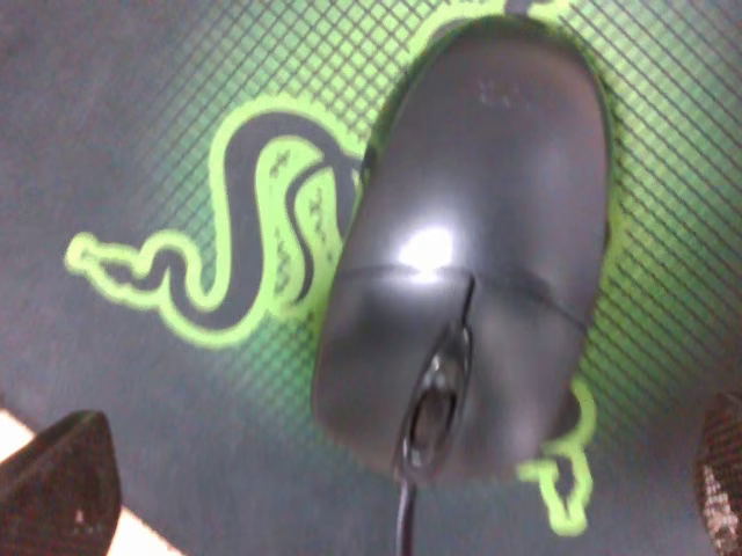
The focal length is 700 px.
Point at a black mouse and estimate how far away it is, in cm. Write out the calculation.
Position in the image: (467, 280)
Opposite edges: (354, 221), (599, 283)
Size in pixels = sqrt((599 - 354)^2 + (283 - 221)^2) = 253 px
Real size: about 5.3 cm
Distance from the camera = focal length * real size / size in pixels = 700 * 5.3 / 253 = 14.7 cm
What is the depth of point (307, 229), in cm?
18.1
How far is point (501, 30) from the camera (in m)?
0.15
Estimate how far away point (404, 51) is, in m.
0.17
